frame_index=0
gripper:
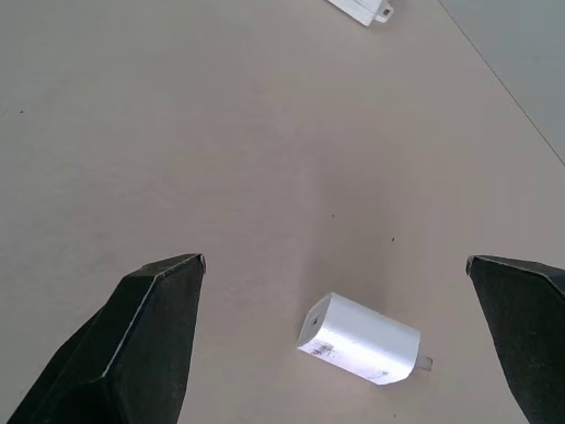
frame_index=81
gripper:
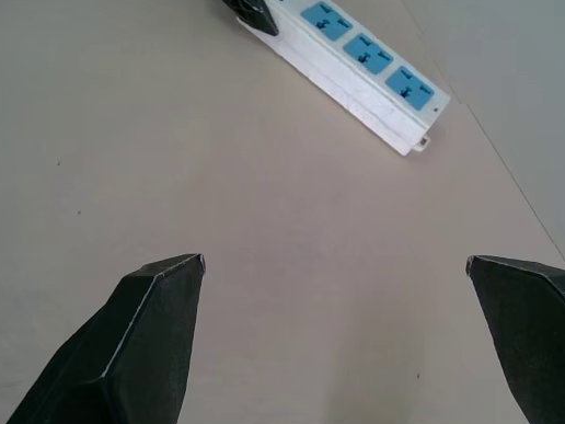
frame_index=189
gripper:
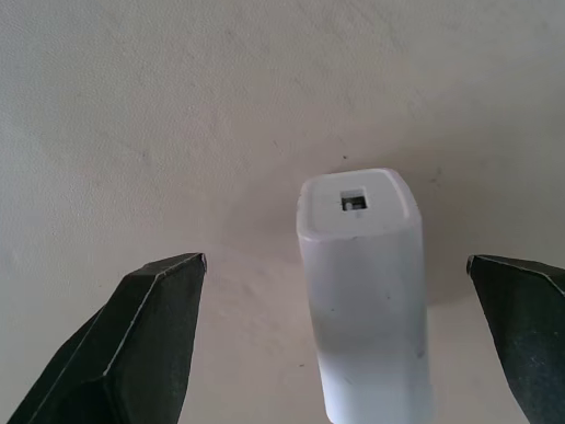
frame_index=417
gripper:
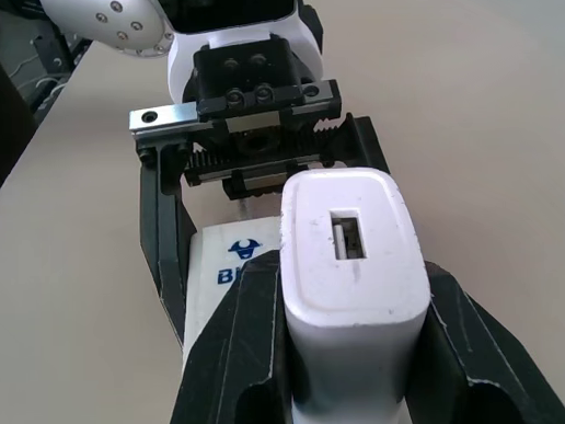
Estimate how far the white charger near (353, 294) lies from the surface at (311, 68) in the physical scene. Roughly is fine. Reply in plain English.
The surface at (311, 68) and the white charger near (353, 294) sit about 12 cm from each other.
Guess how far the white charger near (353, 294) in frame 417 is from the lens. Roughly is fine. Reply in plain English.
In camera coordinates, the white charger near (353, 294) in frame 417 has a depth of 7 cm.
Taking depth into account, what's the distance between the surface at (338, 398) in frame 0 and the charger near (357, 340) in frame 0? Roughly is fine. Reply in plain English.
Taking depth into account, the surface at (338, 398) in frame 0 and the charger near (357, 340) in frame 0 are 4 cm apart.
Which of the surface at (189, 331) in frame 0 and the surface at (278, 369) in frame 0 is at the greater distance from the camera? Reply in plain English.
Comparing the surface at (278, 369) in frame 0 and the surface at (189, 331) in frame 0, the more distant object is the surface at (278, 369) in frame 0.
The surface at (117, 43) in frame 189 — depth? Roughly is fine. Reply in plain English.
The surface at (117, 43) in frame 189 has a depth from the camera of 10 cm.
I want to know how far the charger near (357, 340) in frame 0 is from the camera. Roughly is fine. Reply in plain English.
The range from the camera to the charger near (357, 340) in frame 0 is 19 cm.
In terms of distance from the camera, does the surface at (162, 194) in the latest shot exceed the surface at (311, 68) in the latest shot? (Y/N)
N
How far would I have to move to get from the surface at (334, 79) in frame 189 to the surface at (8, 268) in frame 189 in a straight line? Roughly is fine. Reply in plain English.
Measured in 3D, the distance from the surface at (334, 79) in frame 189 to the surface at (8, 268) in frame 189 is 11 cm.
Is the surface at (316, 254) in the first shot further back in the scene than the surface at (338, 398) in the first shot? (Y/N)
Y
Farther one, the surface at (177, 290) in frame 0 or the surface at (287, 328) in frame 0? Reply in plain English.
Comparing how far the surface at (177, 290) in frame 0 and the surface at (287, 328) in frame 0 are from the camera, the farther is the surface at (287, 328) in frame 0.
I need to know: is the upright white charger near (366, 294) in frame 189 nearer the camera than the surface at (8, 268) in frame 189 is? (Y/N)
Y
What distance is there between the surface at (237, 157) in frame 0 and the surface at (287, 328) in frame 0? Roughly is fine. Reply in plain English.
The real-world distance between the surface at (237, 157) in frame 0 and the surface at (287, 328) in frame 0 is approximately 10 cm.
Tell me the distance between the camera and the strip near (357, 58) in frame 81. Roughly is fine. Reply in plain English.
Seen from the camera, the strip near (357, 58) in frame 81 lies at a depth of 33 cm.
